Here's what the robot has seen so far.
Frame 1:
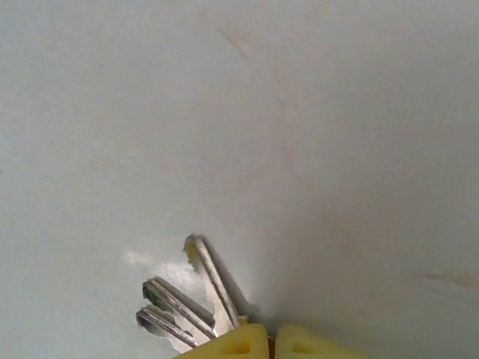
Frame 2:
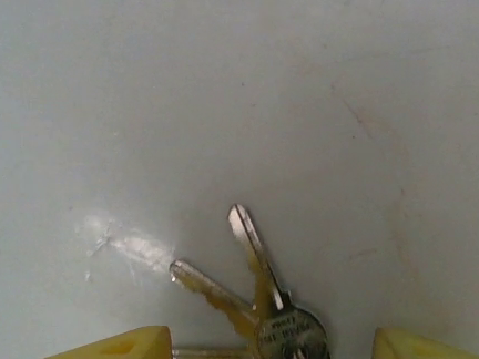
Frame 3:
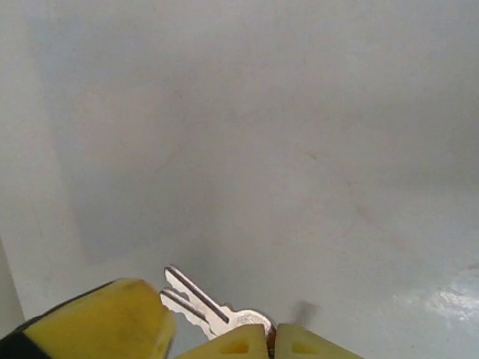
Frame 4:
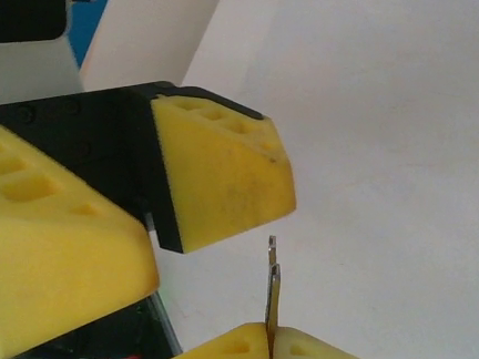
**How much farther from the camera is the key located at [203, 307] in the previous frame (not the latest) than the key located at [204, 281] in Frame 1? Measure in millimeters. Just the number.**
68

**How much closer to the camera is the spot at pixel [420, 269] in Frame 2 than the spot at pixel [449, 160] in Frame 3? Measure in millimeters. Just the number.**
29

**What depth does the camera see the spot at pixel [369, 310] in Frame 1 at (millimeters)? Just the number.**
89

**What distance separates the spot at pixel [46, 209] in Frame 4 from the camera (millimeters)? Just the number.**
85

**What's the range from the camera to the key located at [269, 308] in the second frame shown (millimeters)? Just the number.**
96

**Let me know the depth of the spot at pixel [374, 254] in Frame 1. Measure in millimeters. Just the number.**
87

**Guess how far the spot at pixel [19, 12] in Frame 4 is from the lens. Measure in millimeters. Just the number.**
139

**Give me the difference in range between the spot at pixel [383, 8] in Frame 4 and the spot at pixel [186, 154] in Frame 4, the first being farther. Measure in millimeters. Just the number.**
186

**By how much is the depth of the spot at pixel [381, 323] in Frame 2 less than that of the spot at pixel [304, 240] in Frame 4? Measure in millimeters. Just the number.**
229

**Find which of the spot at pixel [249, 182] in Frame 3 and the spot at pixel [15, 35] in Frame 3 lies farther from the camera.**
spot at pixel [15, 35] in Frame 3

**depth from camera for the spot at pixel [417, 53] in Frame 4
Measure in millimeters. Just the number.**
286

